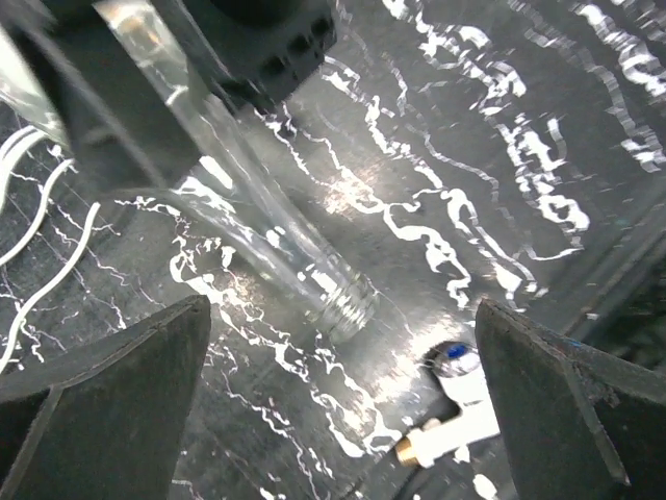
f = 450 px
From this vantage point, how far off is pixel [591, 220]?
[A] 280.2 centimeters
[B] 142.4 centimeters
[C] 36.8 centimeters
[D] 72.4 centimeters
[C] 36.8 centimeters
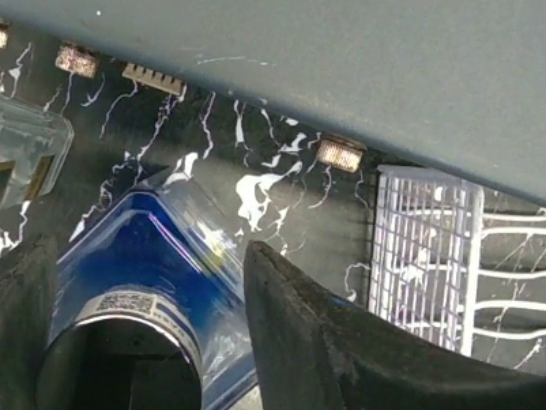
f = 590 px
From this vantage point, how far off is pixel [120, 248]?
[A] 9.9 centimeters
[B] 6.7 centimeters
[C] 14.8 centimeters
[C] 14.8 centimeters
